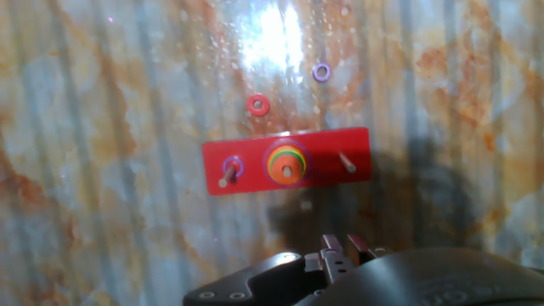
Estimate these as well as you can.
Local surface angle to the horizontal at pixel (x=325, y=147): 4°
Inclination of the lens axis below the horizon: 80°
